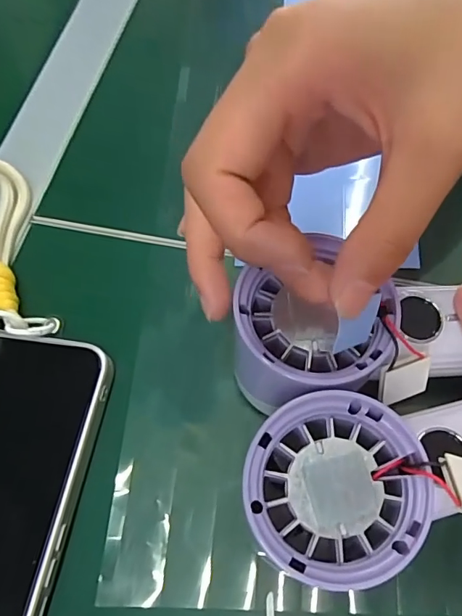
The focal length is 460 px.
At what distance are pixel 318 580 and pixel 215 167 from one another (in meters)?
0.12

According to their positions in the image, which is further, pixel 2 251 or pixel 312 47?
pixel 2 251

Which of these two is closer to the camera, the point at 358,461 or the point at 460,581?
the point at 358,461

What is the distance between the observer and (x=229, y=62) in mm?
380

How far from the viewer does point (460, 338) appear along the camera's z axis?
0.18 metres

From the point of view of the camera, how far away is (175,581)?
0.629 ft

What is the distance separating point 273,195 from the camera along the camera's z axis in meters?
0.16

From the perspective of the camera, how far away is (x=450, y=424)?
0.17 meters

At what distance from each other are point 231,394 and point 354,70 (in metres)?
0.15

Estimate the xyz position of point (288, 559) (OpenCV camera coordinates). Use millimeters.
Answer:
(19, 81, 135)

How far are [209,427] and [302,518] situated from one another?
8.7cm

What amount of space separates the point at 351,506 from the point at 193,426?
99 mm

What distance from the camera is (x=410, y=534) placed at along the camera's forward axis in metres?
0.14

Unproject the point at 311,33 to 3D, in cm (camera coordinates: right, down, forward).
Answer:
(2.2, -6.7, 12.4)

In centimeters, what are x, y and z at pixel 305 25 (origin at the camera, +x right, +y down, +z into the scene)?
(2.0, -6.9, 12.5)

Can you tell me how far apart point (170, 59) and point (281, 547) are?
352 millimetres

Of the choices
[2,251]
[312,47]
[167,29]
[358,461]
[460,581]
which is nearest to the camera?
[312,47]

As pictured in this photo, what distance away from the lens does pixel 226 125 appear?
0.13 meters

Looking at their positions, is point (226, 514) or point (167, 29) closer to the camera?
point (226, 514)

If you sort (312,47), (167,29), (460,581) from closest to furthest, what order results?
(312,47) → (460,581) → (167,29)

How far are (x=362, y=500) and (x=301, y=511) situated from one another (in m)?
0.02

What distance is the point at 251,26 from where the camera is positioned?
376 millimetres

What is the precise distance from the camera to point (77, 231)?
11.28 inches
